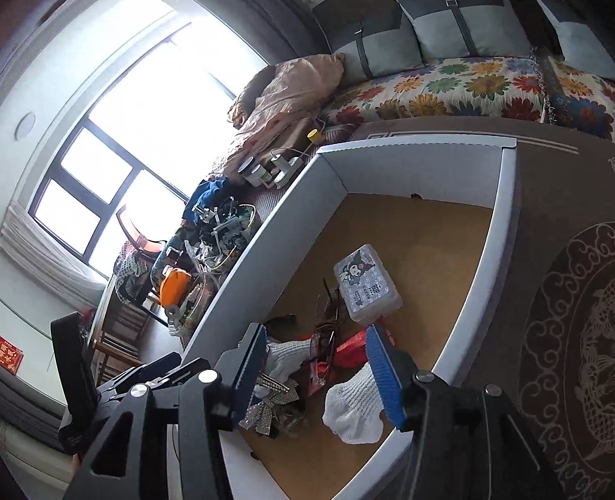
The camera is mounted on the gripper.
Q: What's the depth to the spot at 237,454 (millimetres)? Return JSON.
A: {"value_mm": 230}
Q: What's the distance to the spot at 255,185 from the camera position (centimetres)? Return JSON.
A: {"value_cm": 93.8}
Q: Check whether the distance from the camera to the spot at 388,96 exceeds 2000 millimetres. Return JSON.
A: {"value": false}
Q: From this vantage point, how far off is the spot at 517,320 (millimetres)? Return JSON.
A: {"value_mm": 162}
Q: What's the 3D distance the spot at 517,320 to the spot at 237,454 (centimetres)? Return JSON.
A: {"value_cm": 37.4}
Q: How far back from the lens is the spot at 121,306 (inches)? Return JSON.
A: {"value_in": 87.0}
